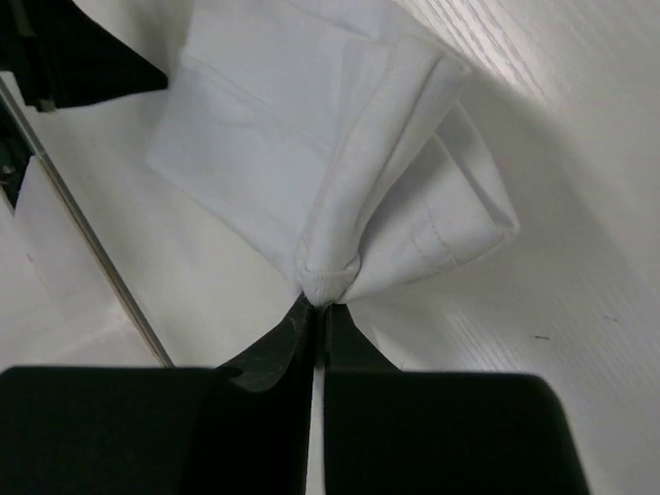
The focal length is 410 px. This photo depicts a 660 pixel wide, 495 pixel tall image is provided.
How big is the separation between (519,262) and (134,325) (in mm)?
394

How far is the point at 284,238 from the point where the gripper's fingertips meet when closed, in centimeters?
14.9

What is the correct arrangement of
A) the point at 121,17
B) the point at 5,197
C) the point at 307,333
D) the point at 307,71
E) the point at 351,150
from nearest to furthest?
the point at 307,333, the point at 351,150, the point at 307,71, the point at 121,17, the point at 5,197

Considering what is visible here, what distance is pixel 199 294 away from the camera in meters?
0.38

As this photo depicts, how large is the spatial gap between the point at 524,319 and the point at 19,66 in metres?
0.34

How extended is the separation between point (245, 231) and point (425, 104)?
0.21 metres

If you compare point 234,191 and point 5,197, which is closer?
point 234,191

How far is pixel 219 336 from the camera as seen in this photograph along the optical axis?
1.241ft

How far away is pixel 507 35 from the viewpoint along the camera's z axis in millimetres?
201

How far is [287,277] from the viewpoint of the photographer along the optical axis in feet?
1.02

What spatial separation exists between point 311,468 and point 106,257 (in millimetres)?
453

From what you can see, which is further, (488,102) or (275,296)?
(275,296)

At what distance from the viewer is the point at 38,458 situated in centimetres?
3.0

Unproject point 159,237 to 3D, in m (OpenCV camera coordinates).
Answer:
(-0.173, -0.007, 0.387)

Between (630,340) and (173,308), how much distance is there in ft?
1.22

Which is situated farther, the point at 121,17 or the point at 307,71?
the point at 121,17

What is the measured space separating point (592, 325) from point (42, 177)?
554mm

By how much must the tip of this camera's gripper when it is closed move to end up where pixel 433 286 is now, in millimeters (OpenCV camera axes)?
(65, 7, 106)

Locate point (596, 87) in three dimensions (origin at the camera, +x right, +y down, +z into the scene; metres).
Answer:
(0.121, -0.074, 0.188)

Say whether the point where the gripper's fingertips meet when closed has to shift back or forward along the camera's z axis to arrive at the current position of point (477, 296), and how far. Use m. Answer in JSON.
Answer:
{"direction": "forward", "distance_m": 0.093}

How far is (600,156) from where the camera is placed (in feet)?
0.64

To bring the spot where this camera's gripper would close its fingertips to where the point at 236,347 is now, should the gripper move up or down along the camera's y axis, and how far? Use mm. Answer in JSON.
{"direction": "down", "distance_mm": 74}

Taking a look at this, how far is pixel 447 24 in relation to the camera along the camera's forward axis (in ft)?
0.70

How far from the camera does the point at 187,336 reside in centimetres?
40.4

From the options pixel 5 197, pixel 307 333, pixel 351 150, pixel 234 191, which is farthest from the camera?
pixel 5 197

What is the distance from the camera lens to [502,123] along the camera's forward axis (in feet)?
0.69

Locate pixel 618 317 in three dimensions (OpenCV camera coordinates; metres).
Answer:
(0.145, 0.038, 0.207)
